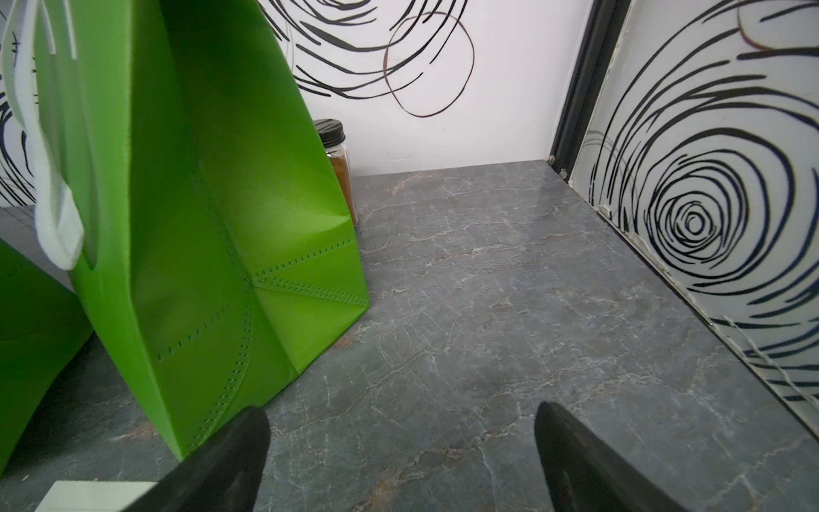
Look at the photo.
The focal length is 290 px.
### Side offset from my fingertips to the small jar in meters?
0.066 left

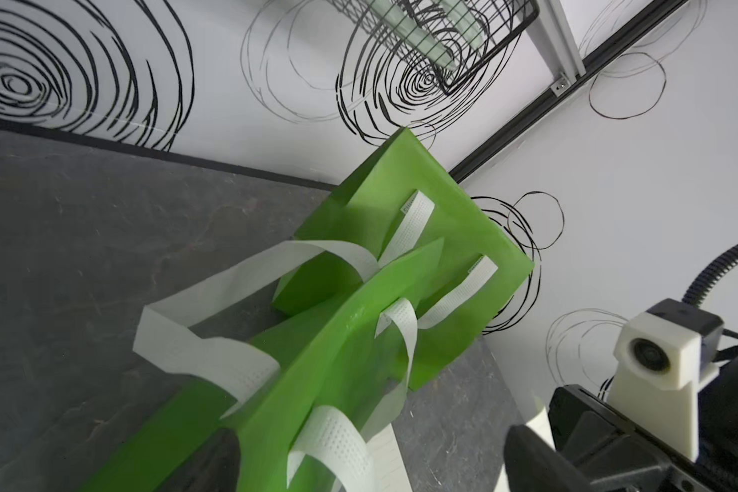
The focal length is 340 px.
### Side offset from my fingertips to the bag seen at 359,213 in meters?
0.013 left

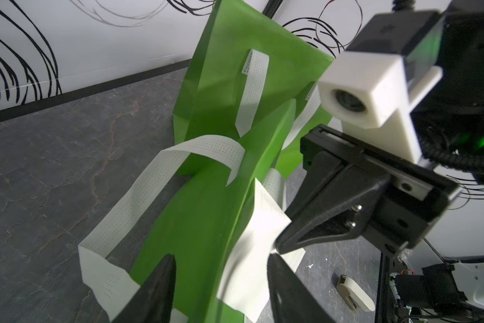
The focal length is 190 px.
### Side offset from my fingertips to the small beige stapler in meters?
0.265 right

